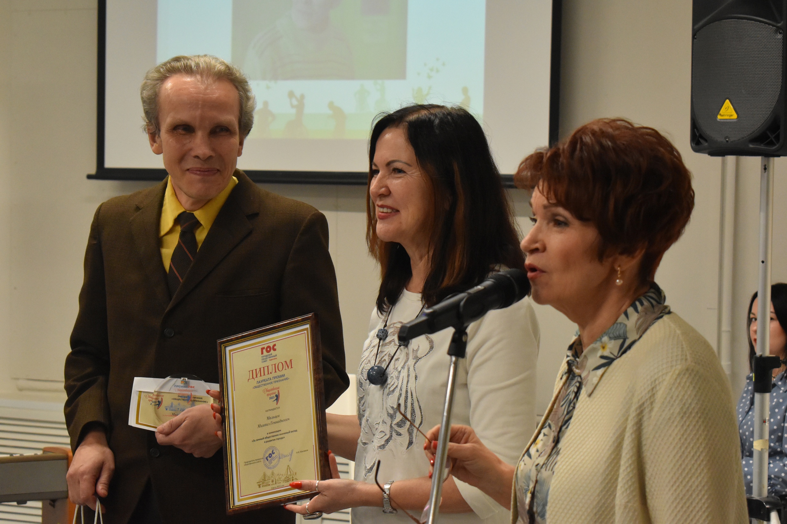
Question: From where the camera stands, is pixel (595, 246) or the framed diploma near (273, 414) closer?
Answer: Pixel (595, 246).

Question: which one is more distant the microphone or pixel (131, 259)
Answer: Pixel (131, 259).

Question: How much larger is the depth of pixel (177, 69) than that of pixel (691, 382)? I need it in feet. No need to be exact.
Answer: 2 ft.

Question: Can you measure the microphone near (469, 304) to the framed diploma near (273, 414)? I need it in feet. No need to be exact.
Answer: 2 ft.

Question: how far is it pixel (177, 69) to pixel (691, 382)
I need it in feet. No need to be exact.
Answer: 4 ft.

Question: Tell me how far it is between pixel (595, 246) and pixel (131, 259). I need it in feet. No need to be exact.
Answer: 3 ft.

